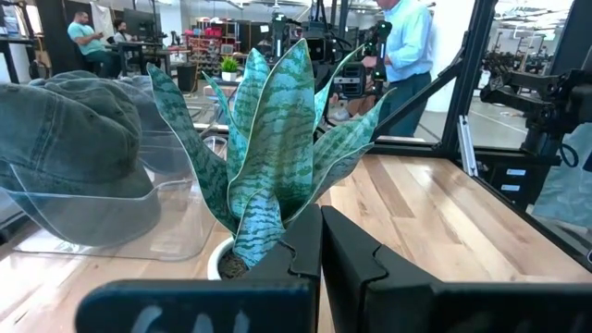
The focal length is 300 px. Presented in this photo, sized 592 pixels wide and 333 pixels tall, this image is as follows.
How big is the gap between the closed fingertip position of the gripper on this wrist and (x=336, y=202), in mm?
406

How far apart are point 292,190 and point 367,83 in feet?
1.632

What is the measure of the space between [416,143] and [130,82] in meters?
0.670

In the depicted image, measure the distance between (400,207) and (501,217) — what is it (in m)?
0.168

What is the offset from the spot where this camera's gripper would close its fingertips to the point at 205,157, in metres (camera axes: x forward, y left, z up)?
(0.125, 0.082, 0.028)

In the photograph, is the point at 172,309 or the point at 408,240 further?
the point at 408,240

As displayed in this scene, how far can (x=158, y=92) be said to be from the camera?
0.221m

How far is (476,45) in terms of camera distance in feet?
2.193

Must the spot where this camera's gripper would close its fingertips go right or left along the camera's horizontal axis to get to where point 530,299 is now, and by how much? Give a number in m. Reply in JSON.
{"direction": "right", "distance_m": 0.018}

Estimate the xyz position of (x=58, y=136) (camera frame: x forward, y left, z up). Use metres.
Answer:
(0.322, 0.261, 0.036)

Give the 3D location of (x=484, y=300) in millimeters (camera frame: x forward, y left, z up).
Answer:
(36, -22, -16)

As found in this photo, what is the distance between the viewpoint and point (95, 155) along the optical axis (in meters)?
0.350

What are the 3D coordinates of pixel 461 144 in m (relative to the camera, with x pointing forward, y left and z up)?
(0.719, -0.393, 0.059)

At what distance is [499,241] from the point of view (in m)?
0.432

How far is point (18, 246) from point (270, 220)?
1.232 ft

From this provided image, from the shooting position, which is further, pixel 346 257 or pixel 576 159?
pixel 576 159

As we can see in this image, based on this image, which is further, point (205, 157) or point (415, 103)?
point (415, 103)

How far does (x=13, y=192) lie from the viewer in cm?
32.8

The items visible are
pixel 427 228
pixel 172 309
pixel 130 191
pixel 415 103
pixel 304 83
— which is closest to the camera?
pixel 172 309

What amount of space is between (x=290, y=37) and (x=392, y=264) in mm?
568

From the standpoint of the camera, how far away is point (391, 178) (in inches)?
24.26

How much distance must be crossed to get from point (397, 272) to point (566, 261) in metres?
0.492

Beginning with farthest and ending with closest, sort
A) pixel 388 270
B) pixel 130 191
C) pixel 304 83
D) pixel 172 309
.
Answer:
1. pixel 130 191
2. pixel 304 83
3. pixel 388 270
4. pixel 172 309

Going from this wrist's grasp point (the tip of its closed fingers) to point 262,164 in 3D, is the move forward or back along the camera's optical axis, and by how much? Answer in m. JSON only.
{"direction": "forward", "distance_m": 0.064}

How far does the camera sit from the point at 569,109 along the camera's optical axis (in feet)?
2.393

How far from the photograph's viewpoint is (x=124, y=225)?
38.3cm

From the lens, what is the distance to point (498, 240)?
0.436m
